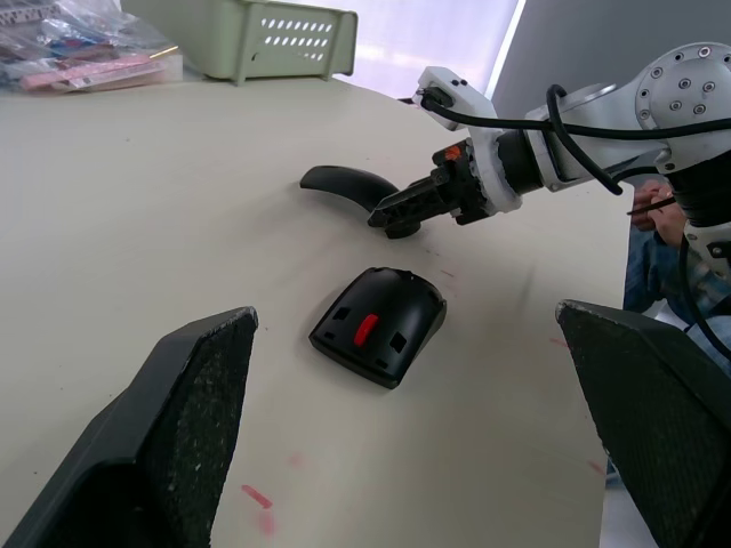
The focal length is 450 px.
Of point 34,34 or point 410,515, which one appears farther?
point 34,34

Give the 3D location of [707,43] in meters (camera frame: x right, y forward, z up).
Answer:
(0.190, 0.251, 0.132)

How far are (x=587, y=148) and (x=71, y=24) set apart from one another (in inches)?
23.64

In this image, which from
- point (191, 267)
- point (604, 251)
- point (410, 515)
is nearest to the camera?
point (410, 515)

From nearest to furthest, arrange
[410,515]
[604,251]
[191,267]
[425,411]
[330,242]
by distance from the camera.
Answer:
[410,515]
[425,411]
[191,267]
[330,242]
[604,251]

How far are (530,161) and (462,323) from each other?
0.12 meters

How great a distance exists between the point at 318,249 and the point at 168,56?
436mm

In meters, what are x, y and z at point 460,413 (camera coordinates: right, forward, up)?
(0.048, 0.236, -0.071)

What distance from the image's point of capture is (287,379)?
0.748 ft

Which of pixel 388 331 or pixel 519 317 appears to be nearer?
pixel 388 331

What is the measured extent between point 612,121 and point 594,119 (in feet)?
0.03

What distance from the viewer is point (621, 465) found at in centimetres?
7.8

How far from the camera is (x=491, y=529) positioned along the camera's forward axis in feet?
0.61

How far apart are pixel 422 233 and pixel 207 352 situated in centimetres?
33.6

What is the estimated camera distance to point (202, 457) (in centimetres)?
7.2

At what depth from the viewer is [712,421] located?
0.199 ft

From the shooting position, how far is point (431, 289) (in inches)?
11.06

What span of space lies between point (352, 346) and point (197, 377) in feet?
0.56

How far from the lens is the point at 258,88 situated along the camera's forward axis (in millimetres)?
677

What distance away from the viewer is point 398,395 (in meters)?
0.24

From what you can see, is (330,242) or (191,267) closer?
(191,267)

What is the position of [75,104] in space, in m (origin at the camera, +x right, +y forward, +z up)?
(-0.310, 0.474, 0.185)

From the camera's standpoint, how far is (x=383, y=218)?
37.3cm
